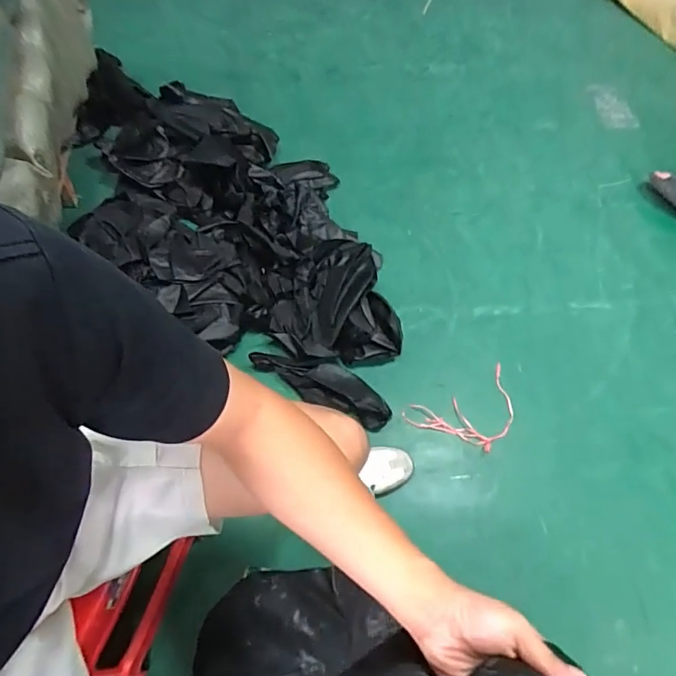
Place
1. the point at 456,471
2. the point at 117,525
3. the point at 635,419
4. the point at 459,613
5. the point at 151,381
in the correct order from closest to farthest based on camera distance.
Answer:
the point at 151,381, the point at 459,613, the point at 117,525, the point at 456,471, the point at 635,419

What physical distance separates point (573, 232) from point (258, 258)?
36.06 inches

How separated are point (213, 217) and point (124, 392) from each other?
103.4cm

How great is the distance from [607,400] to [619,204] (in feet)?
2.249

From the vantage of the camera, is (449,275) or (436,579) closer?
(436,579)

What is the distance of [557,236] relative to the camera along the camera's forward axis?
1.379m

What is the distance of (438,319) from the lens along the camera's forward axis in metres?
1.213

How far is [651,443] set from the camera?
1106 mm

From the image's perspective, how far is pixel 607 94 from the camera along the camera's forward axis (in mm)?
1698

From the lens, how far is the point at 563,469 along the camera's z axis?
40.97 inches

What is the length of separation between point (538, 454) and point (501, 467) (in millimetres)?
93

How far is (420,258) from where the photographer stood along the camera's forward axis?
1.311 m

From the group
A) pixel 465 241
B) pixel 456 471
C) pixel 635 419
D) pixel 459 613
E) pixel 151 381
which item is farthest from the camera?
pixel 465 241

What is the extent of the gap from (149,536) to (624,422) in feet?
3.526

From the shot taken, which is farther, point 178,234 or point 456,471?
point 178,234

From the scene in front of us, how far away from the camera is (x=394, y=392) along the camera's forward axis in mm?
1109

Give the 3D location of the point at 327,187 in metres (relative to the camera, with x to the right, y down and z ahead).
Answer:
(-0.031, -0.434, 1.362)

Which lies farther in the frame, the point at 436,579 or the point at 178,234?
the point at 178,234

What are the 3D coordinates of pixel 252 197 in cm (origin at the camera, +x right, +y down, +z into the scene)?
(-23.1, -37.8, 127.5)

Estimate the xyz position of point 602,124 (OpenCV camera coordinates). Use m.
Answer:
(0.907, -0.733, 1.626)

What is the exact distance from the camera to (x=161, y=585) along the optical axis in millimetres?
791

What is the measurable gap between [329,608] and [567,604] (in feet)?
1.679

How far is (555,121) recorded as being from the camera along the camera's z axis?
1.605 meters
